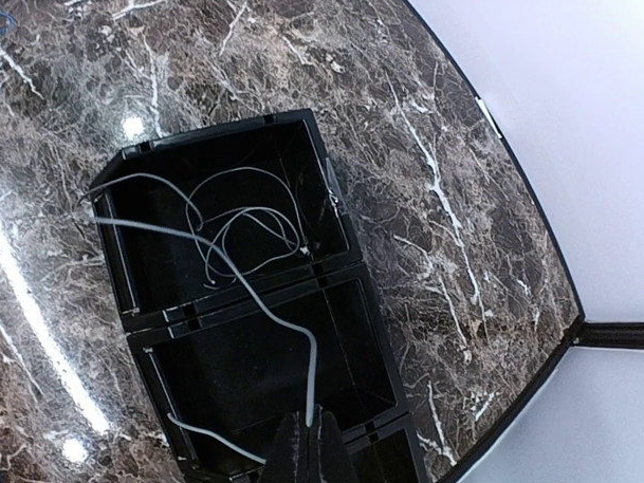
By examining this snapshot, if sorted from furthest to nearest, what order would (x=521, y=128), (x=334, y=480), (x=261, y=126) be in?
1. (x=521, y=128)
2. (x=261, y=126)
3. (x=334, y=480)

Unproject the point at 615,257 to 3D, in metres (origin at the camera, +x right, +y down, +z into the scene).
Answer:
(0.406, 0.021, 0.387)

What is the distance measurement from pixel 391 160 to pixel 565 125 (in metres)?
0.242

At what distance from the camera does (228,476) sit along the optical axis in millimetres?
203

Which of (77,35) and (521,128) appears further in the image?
(521,128)

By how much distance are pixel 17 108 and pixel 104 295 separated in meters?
0.213

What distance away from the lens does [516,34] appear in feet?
1.164

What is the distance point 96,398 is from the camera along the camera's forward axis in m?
0.245

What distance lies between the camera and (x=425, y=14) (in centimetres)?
44.0

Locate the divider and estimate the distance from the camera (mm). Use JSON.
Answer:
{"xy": [242, 295], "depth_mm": 223}

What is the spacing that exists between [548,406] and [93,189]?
594mm

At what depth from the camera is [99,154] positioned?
276mm

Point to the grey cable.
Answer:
(249, 242)

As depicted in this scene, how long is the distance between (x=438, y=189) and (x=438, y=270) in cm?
8.8

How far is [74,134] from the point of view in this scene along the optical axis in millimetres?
269

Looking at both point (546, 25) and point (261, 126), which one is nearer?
point (261, 126)

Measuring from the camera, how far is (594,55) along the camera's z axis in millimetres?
289

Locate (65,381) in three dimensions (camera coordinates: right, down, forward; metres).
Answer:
(-0.216, 0.119, 0.237)

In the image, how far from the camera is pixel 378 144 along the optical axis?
36.6 cm
